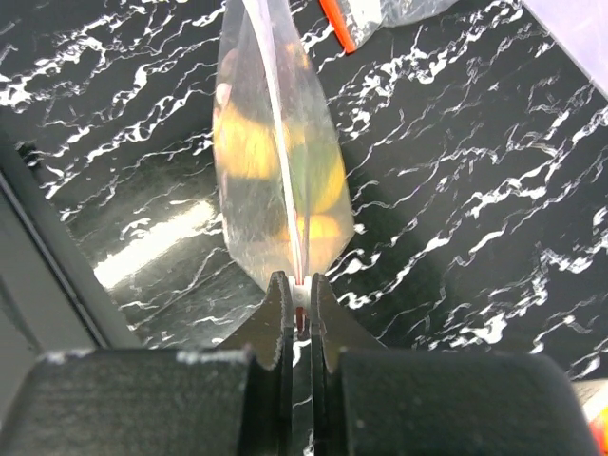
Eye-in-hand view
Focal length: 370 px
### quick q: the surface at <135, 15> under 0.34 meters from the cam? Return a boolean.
False

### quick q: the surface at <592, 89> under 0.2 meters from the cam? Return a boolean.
False

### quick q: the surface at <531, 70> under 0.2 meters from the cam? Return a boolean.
False

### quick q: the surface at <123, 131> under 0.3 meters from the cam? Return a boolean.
False

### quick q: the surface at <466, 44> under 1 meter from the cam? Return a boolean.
True

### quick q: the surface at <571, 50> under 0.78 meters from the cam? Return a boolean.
True

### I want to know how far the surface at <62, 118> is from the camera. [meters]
0.465 meters

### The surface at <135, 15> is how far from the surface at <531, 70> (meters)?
0.559 meters

